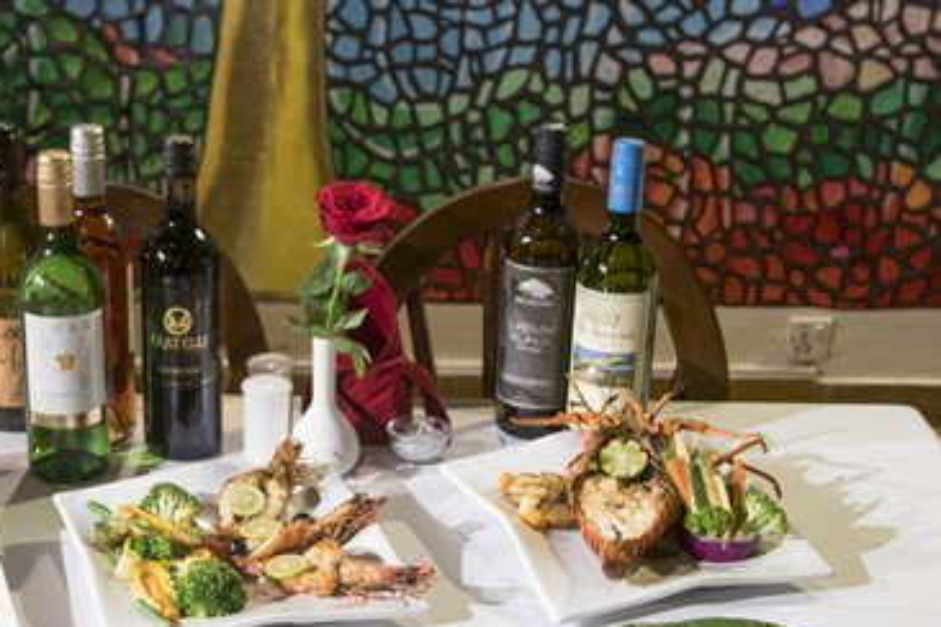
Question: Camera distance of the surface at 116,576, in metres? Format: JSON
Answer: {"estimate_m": 2.04}

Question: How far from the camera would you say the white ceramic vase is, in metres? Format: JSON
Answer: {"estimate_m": 2.24}

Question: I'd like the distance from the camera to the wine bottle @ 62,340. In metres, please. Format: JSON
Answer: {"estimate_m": 2.14}

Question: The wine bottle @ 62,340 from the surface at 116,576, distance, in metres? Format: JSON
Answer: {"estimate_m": 0.23}

